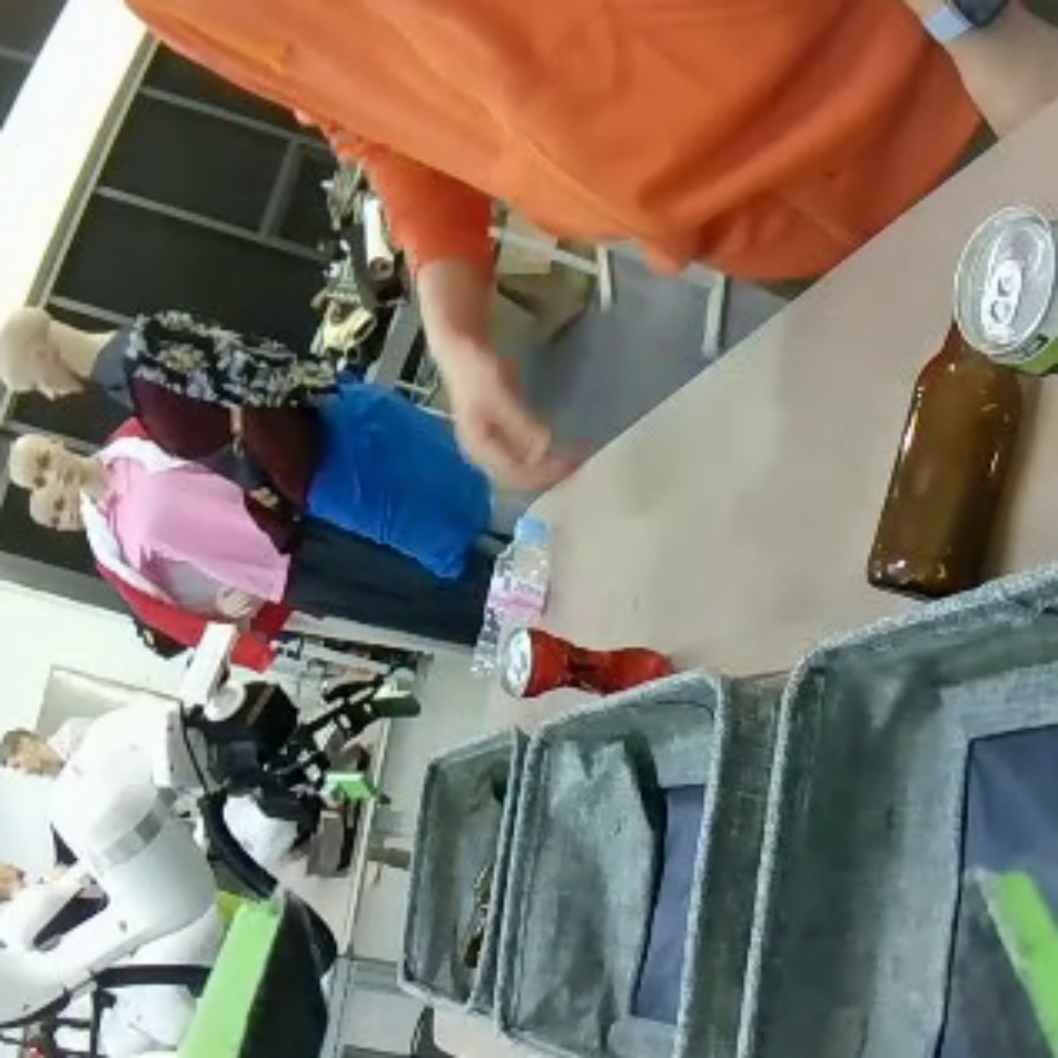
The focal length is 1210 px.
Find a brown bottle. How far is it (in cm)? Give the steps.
Location: (942, 495)
Edge pixels: (900, 453), (1006, 481)
Size in the image = √((1006 − 900)² + (481 − 453)²) = 110 px
Real size ≈ 5.4 cm
Distance from the camera = focal length × real size / size in the image = 1210 × 5.4 / 110 = 59.4 cm
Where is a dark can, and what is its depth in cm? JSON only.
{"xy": [1046, 302], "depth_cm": 38.8}
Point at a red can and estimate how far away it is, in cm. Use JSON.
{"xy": [542, 662], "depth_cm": 85.2}
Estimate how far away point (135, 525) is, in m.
2.85
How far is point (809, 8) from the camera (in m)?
0.70
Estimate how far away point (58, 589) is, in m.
5.72
